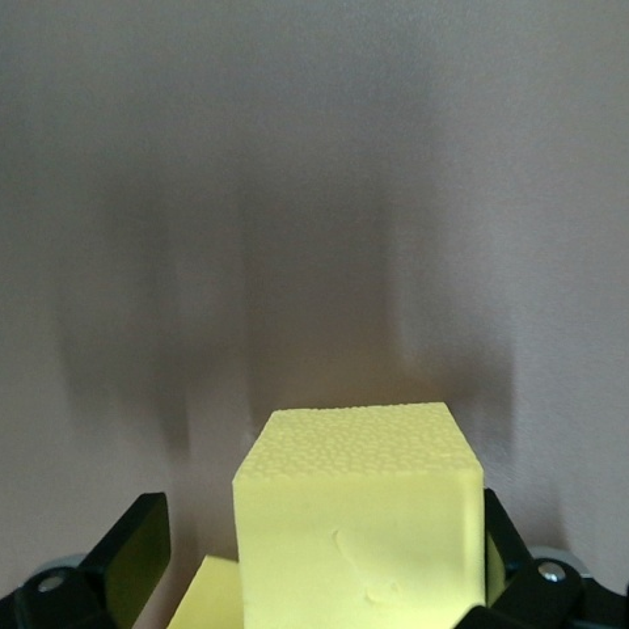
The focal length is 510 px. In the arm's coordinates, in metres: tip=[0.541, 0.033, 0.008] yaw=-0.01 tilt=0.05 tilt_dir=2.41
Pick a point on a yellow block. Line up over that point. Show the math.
Yellow block: at (358, 501)
Going straight down, the gripper lands at: (318, 501)
Error right in the image ≈ 0.014 m
Error up in the image ≈ 0.021 m
Image right, in the arm's axes = (cos(yaw), sin(yaw)) = (cos(-0.01), sin(-0.01)) = (1.000, -0.010)
Image up, in the arm's axes = (-sin(yaw), cos(yaw)) = (0.010, 1.000)
Move = error right × image right + error up × image up = 0.014 × (1.000, -0.010) + 0.021 × (0.010, 1.000) = (0.014, 0.021) m
Goal = tip + move = (0.541, 0.033) + (0.014, 0.021) = (0.555, 0.054) m
Length of the move = √(0.014² + 0.021²) = 0.025 m
Lined up before moving (within 0.02 m)? 0.025 ≥ 0.02, so no
